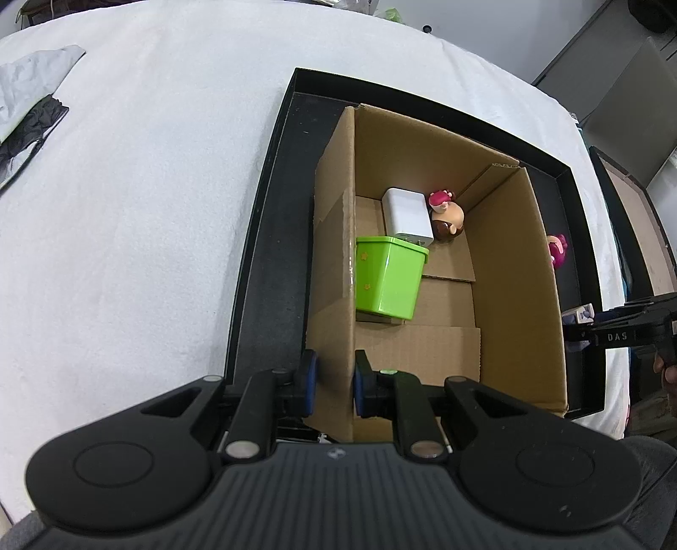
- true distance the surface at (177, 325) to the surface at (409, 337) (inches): 7.0
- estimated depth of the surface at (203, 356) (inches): 8.4
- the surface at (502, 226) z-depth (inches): 9.4
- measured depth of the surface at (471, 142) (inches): 8.0
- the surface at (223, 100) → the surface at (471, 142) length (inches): 10.3
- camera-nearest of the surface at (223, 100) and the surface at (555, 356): surface at (555, 356)
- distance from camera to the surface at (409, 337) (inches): 9.3
